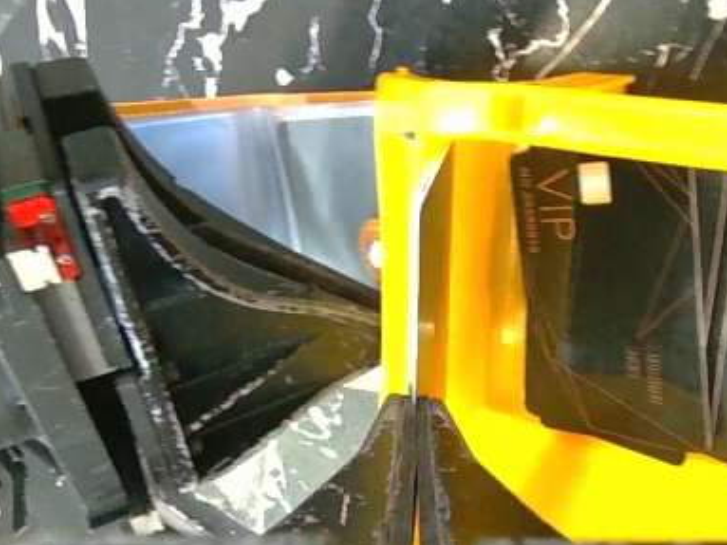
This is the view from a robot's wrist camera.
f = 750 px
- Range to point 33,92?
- 7in.
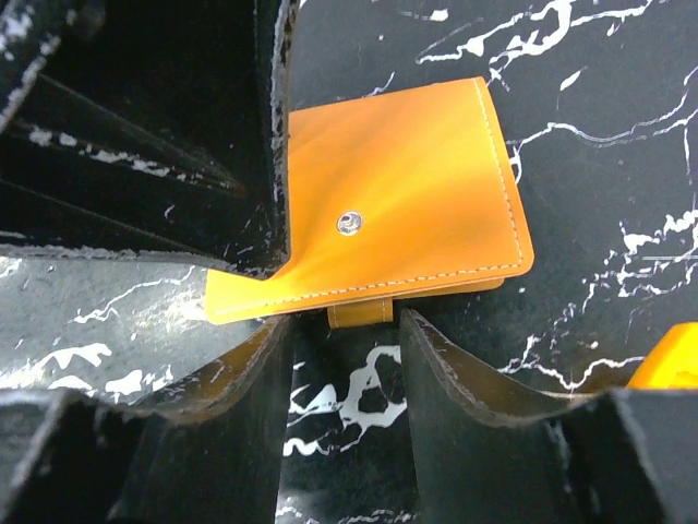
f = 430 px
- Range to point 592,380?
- 6in.
